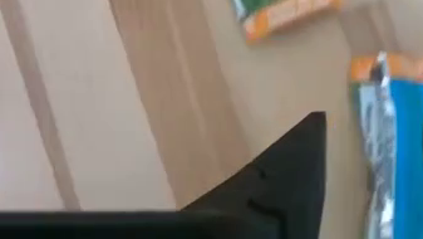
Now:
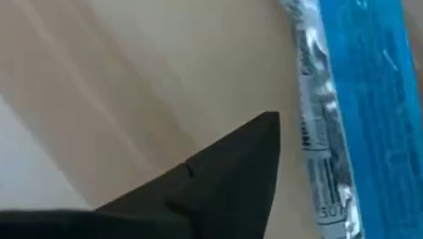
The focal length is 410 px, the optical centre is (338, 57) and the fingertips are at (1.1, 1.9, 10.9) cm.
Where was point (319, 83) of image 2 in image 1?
[383, 213]
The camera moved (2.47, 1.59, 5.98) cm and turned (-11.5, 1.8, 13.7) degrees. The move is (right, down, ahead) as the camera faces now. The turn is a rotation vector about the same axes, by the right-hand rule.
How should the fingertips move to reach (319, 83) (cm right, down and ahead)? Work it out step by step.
Same point in image 1: (383, 213)
Lens distortion: small
With the camera's turn undone = (383, 213) rotated by (11.5, -1.8, -13.7) degrees = (392, 112)
Shift in x = 392 − 319 = 73 px
Pixels from centre = 392 − 338 = 54 px
Depth = (focal length × move right − pixels from centre × move ahead) / shift = (410 × 2.47 − 54 × 5.98) / 73 = (1012.7 − 322.92) / 73 = 689.78 / 73 = 9.4 cm
Right of the camera = (x − centre x) × depth / focal length = (319 − 338) × 9.4 / 410 = -0.4 cm
Down from the camera = (y − centre y) × depth / focal length = (83 − 57) × 9.4 / 410 = 0.6 cm
Offset = (right, down, depth) − fingertips = (-0.4, 0.6, 9.4) − (1.1, 1.9, 10.9) = (-1.5, -1.3, -1.5) cm
If I closed now, would that point be between the fingertips? maybe
